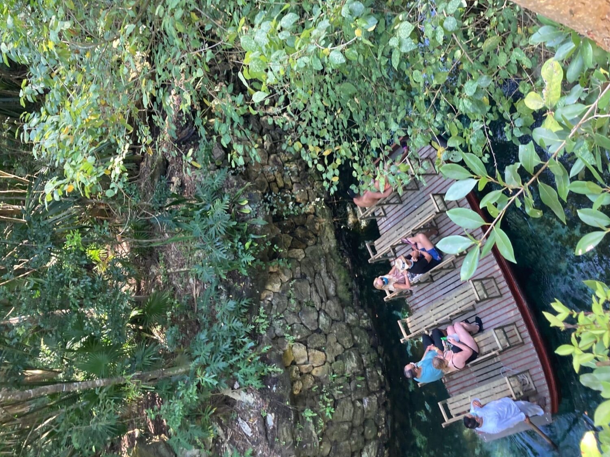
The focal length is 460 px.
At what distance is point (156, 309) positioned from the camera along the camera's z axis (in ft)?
18.7

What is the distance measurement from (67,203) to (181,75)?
96.3 inches

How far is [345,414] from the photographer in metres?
5.75

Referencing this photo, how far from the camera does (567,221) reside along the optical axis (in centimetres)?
481

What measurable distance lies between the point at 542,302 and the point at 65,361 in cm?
582

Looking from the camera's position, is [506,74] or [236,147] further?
[236,147]

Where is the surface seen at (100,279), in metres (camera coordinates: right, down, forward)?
(-2.50, 0.63, 5.65)

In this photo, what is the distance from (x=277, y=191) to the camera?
641 centimetres

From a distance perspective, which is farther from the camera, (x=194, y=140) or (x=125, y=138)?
(x=194, y=140)

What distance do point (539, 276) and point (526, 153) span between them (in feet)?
11.7

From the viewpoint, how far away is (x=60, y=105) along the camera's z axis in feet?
15.5

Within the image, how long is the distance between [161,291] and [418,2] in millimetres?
4872

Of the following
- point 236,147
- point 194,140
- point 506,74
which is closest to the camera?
point 506,74

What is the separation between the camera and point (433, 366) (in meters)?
5.29

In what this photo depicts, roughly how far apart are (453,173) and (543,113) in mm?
3142

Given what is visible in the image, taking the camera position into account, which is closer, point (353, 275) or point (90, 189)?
point (90, 189)

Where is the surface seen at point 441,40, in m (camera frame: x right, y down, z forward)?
(0.84, -1.16, 2.81)

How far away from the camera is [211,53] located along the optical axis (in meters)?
3.78

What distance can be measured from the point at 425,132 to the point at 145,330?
15.7 ft

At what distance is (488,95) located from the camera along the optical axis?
4.41 m

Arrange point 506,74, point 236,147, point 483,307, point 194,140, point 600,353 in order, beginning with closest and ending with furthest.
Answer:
point 600,353
point 506,74
point 236,147
point 483,307
point 194,140

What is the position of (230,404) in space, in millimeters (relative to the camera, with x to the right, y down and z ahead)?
(-943, 2241, 5765)

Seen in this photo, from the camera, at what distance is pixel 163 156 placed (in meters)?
6.64
